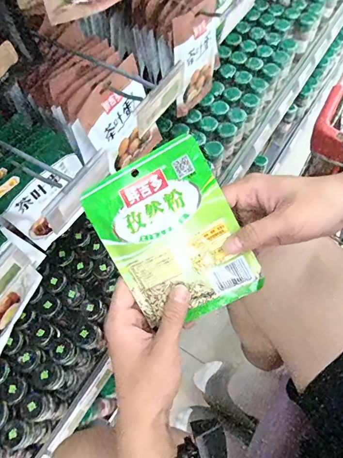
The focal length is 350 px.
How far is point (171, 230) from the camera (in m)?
0.327
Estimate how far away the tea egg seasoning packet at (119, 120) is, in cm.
55.8
